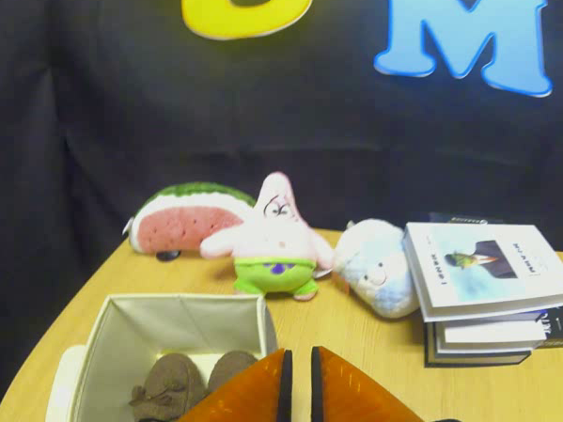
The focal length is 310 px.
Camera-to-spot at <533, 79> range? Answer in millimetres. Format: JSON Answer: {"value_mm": 404}
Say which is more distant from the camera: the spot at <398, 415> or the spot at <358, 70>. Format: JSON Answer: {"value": "spot at <358, 70>"}
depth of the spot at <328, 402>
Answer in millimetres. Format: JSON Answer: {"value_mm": 85}
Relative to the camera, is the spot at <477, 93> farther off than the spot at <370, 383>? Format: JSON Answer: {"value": true}
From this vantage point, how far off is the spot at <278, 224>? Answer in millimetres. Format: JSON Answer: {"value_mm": 504}
